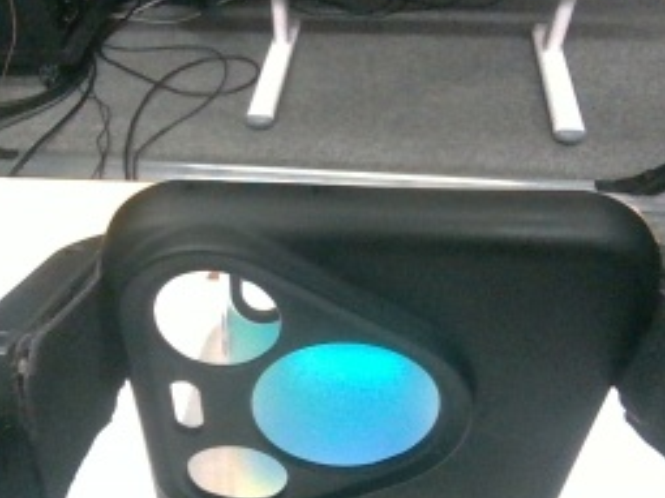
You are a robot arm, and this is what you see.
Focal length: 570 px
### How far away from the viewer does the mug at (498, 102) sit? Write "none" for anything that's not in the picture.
none

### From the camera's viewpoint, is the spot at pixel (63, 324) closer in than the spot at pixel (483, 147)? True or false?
true

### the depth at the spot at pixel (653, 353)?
8.1cm

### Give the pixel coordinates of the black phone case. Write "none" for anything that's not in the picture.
(379, 379)

